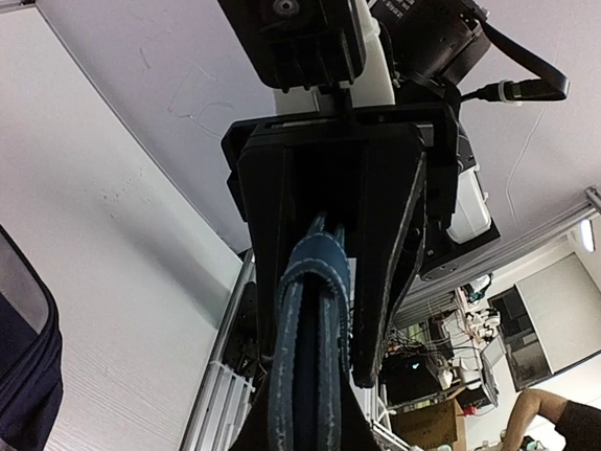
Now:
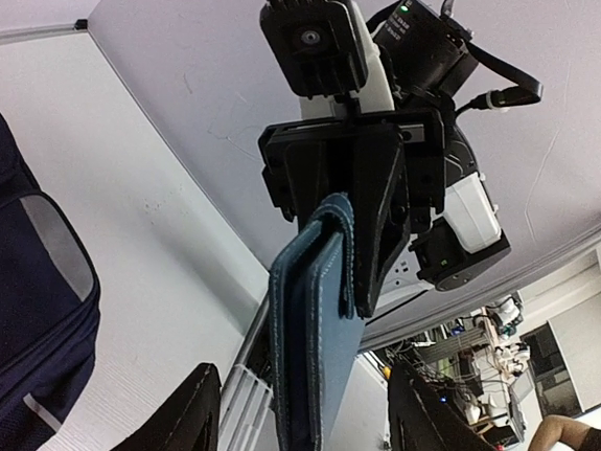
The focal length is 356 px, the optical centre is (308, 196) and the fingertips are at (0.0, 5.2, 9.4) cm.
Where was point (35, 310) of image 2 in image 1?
out of view
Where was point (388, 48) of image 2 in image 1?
[387, 26]
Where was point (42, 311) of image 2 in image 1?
out of view
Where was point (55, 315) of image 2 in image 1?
[12, 354]
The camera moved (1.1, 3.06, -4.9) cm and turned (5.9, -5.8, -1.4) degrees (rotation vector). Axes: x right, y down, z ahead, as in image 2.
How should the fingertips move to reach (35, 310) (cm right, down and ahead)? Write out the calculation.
Same point in image 1: out of view, so can't triangulate
Depth ≈ 22.6 cm
Right of the camera ≈ -22.8 cm
Down from the camera ≈ 9.5 cm
Offset = (right, down, depth) − fingertips = (-22.8, 9.5, 22.6) − (0.0, 5.2, 9.4) = (-22.8, 4.3, 13.2) cm
Between the fingers? no
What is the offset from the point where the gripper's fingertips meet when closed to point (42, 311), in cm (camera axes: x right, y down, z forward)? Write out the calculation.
Same point in image 1: out of view, so can't triangulate
Depth ≈ 23.1 cm
Right of the camera ≈ -22.4 cm
Down from the camera ≈ 9.6 cm
Offset = (right, down, depth) − fingertips = (-22.4, 9.6, 23.1) − (0.0, 5.2, 9.4) = (-22.4, 4.4, 13.7) cm
Between the fingers? no
